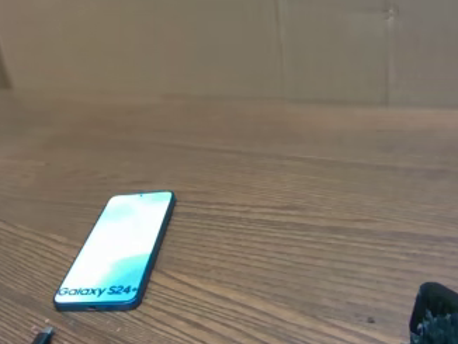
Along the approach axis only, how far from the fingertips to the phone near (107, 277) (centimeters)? Approximately 22.8 cm.
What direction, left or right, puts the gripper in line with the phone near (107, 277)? Left, no doubt.
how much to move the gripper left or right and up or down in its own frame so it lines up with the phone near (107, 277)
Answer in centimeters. Move 7.3 cm to the left and 19.6 cm down.
